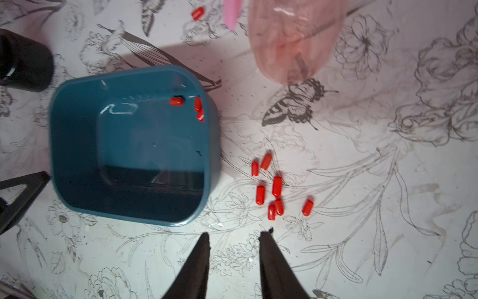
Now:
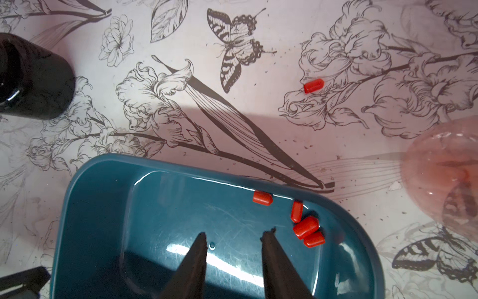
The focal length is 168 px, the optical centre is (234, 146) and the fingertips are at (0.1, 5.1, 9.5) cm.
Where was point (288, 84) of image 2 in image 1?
[184, 18]
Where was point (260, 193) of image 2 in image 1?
[174, 98]
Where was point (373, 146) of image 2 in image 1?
[241, 46]
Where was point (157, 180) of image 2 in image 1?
[115, 112]
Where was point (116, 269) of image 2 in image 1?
[97, 174]
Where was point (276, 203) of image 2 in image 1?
[186, 103]
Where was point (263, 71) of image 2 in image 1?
[168, 13]
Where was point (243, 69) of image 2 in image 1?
[155, 16]
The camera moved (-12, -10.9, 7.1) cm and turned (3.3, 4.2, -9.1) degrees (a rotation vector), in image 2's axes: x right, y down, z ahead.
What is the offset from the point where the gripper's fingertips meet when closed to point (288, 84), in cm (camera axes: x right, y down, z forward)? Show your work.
Same point in image 1: (184, 18)
Lens distortion: small
Corrected for the turn = (184, 18) rotated by (-3.3, -4.2, 9.1) degrees = (193, 23)
Shift in x = 193 - 288 = -95 px
Pixels from centre = 193 - 234 = -41 px
Depth = (focal length * move right - pixels from centre * move ahead) / shift = (168 * (-12) - (-41) * 7.1) / (-95) = (-2016 - (-291.1)) / (-95) = -1724.9 / (-95) = 18.2 cm
Right of the camera ≈ 5.8 cm
Down from the camera ≈ -6.3 cm
From the fingertips = (right, down, depth) - fingertips = (5.8, -6.3, 18.2) - (0.1, 5.1, 9.5) = (5.7, -11.4, 8.7) cm
If I closed now, would that point be between the fingertips? no
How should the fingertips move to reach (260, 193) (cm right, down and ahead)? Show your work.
Same point in image 1: (174, 98)
Lens distortion: small, but non-square pixels can throw off triangulation
Depth ≈ 16.8 cm
Right of the camera ≈ 2.6 cm
Down from the camera ≈ 4.4 cm
From the fingertips = (right, down, depth) - fingertips = (2.6, 4.4, 16.8) - (0.1, 5.1, 9.5) = (2.5, -0.7, 7.3) cm
If I closed now, would that point be between the fingertips? no
